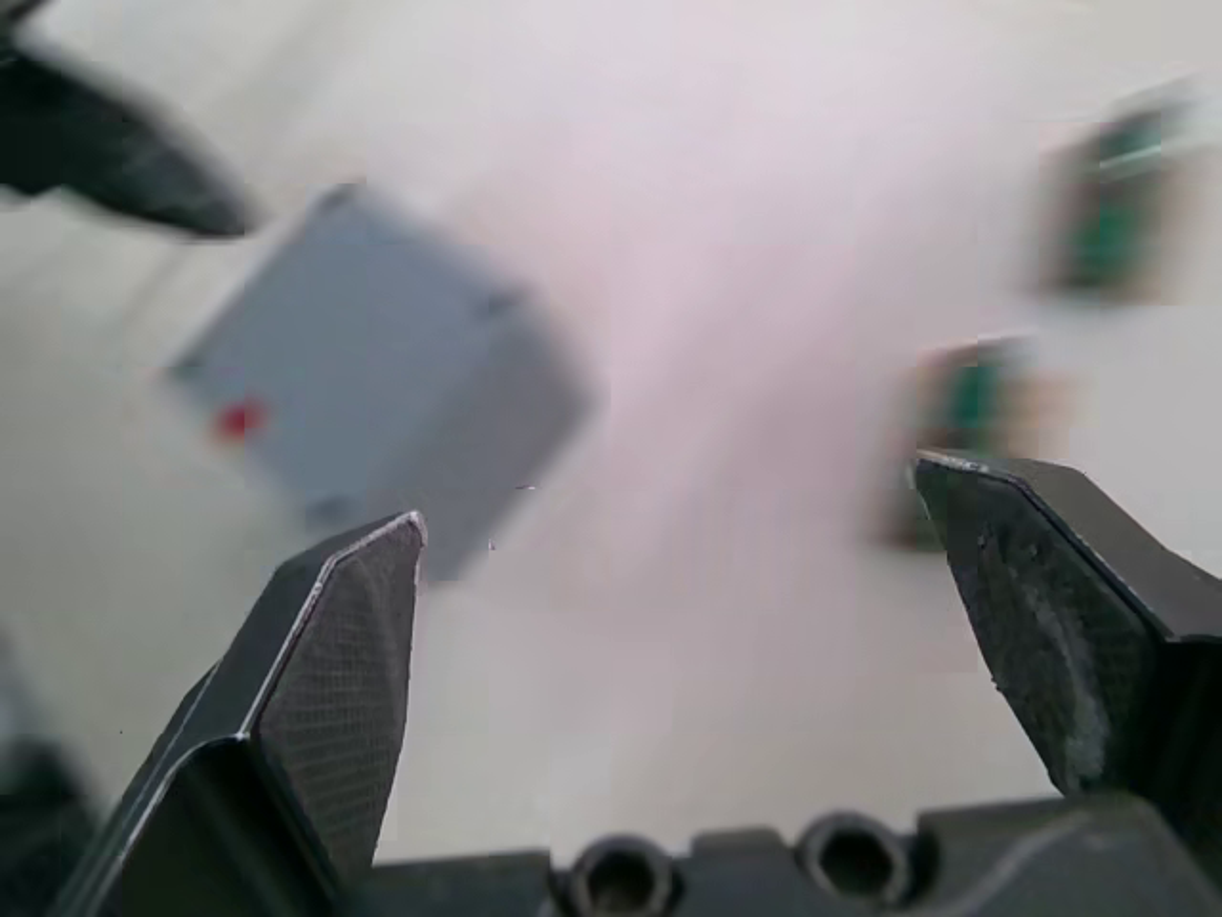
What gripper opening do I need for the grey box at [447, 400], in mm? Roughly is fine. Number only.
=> 83
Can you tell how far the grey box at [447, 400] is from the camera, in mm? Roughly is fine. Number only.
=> 163
